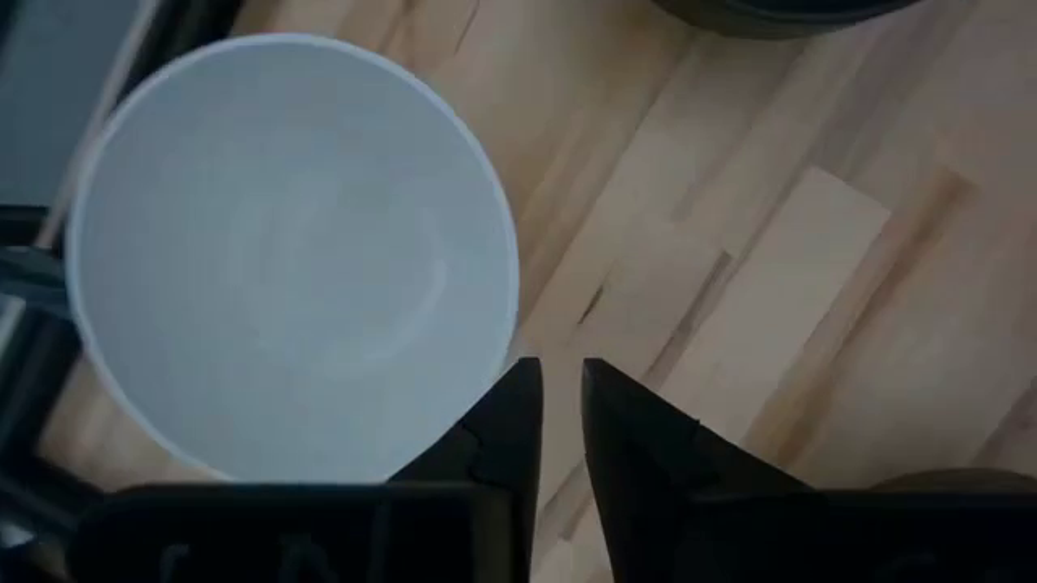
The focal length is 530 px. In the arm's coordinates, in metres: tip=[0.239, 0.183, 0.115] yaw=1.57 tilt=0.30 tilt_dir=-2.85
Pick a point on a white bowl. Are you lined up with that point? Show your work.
White bowl: at (294, 261)
Spot straight below the gripper: (571, 322)
Error right in the image ≈ -0.128 m
Error up in the image ≈ 0.028 m
Image right, in the arm's axes = (cos(yaw), sin(yaw)) = (cos(1.57), sin(1.57)) = (0.001, 1.000)
Image up, in the arm's axes = (-sin(yaw), cos(yaw)) = (-1.000, 0.001)
Move = error right × image right + error up × image up = -0.128 × (0.001, 1.000) + 0.028 × (-1.000, 0.001) = (-0.028, -0.128) m
Goal = tip + move = (0.239, 0.183) + (-0.028, -0.128) = (0.211, 0.055) m
Length of the move = √((-0.028)² + (-0.128)²) = 0.131 m
Lined up (within 0.02 m)? 0.131 ≥ 0.02, so no
